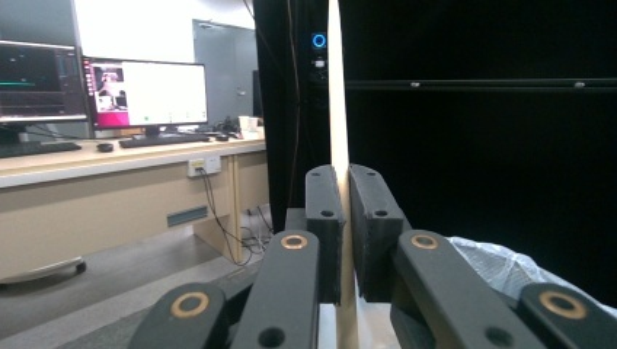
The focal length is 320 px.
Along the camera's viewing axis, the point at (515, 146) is 1.03 m out.
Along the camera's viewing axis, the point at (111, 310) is 1.49 m out.
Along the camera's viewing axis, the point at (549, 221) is 1.00 m out.
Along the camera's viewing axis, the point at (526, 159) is 1.01 m out.
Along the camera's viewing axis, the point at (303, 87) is 1.55 m out.
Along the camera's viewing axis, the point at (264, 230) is 2.34 m out.
